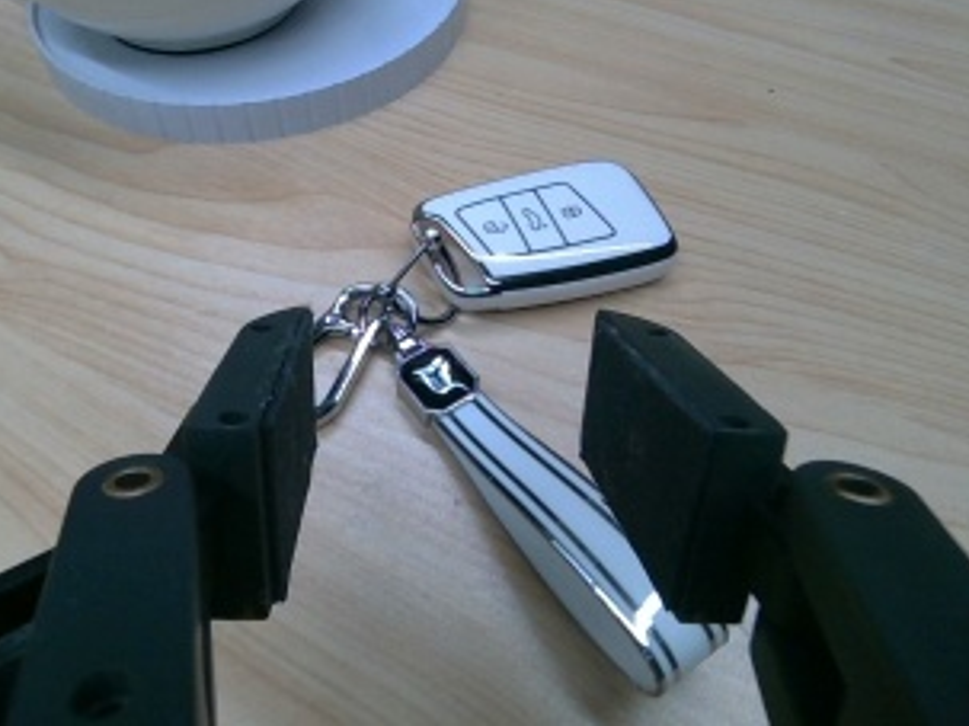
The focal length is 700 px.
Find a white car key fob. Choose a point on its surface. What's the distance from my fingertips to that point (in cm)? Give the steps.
Where the fingertips would meet: at (450, 382), depth ≈ 11.2 cm
White car key fob: at (554, 235), depth ≈ 18.4 cm
Forward = object depth - fingertip depth = 18.4 - 11.2 = 7.2 cm
Right of the fingertips ≈ 3.3 cm
Down from the fingertips ≈ -3.5 cm
Straight-line distance = √(forward² + right² + down²) = √(7.2² + 3.3² + (-3.5)²) = 8.7 cm
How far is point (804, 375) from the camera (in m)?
0.18
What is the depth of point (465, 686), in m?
0.14
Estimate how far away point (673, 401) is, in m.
0.08
